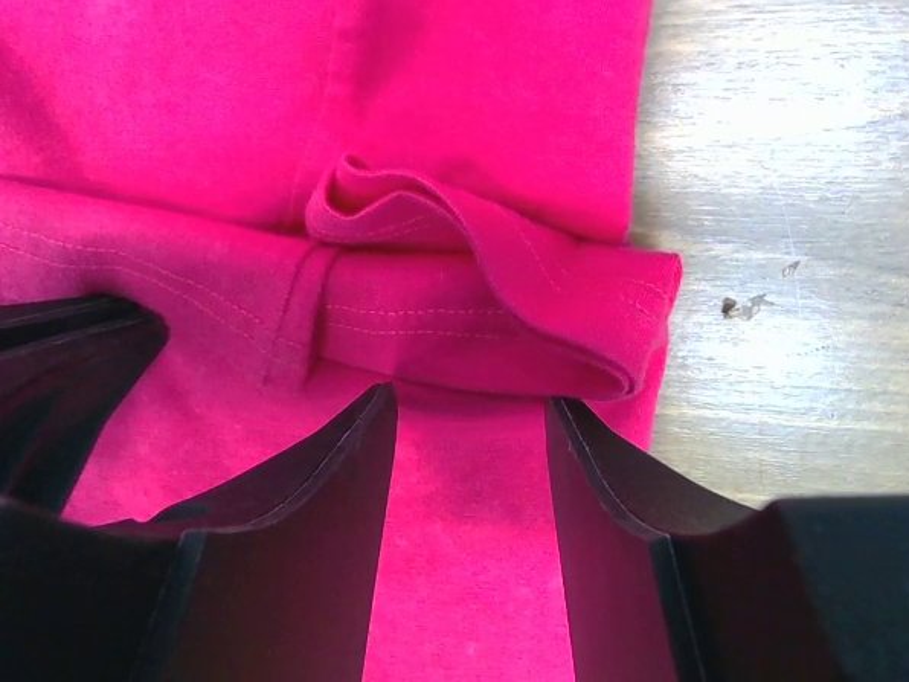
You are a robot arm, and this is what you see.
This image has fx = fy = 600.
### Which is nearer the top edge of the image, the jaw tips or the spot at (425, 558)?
the jaw tips

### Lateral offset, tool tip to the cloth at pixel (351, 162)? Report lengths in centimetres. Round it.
left: 3

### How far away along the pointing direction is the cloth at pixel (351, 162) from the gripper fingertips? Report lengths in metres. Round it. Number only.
0.04

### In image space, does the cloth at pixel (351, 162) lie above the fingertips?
yes

